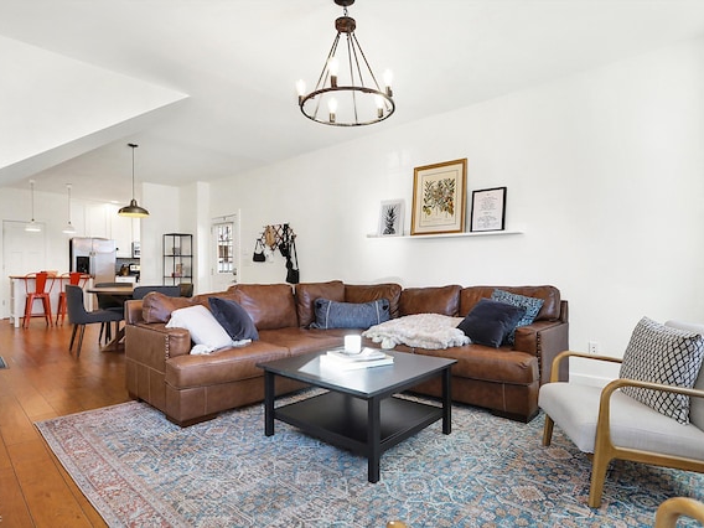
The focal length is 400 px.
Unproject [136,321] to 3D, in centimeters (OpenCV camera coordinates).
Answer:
(-178, 48, 331)

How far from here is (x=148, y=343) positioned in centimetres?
301

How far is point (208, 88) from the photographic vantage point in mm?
3773

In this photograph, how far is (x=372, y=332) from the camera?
3.67 metres

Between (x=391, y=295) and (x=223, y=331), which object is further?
(x=391, y=295)

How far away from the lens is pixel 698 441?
1666 mm

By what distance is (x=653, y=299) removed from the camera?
3124mm

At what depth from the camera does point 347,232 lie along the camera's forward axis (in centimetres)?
534

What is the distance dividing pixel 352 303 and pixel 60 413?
267 centimetres

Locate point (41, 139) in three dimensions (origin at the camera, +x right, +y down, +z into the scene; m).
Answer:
(-2.48, -1.00, 3.22)

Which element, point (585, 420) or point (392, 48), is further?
point (392, 48)

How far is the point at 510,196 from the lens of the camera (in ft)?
12.8

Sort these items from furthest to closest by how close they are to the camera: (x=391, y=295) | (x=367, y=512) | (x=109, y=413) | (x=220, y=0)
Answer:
(x=391, y=295) > (x=109, y=413) > (x=220, y=0) > (x=367, y=512)

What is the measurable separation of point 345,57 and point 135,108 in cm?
196

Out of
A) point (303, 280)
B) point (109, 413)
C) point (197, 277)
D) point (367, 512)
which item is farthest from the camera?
point (197, 277)

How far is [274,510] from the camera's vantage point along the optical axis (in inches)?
69.6

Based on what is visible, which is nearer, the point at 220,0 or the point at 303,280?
the point at 220,0

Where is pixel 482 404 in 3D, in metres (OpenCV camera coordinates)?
(0.97, 1.04, 2.91)

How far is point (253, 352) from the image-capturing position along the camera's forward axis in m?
3.03

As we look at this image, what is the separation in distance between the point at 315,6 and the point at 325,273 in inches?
141

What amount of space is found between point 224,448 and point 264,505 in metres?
0.69

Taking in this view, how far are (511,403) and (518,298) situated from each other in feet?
3.19

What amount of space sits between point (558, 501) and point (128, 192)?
9.11 meters
